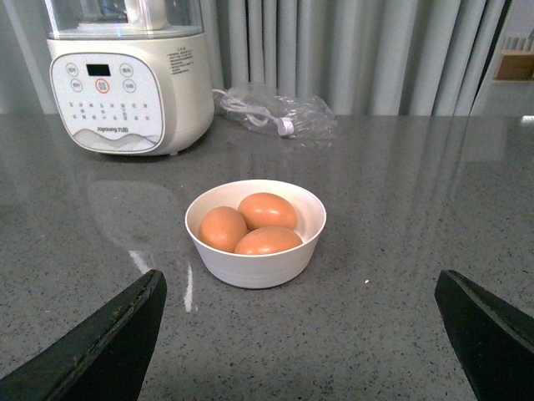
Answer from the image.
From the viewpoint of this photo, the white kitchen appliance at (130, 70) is three hundred ninety-eight millimetres away.
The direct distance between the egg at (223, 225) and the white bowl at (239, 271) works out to forty-five millimetres.
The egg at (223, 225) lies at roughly two hundred seventy-one millimetres from the camera.
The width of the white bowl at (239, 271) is one hundred five millimetres.
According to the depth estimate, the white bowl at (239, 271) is two hundred forty-three millimetres from the camera.
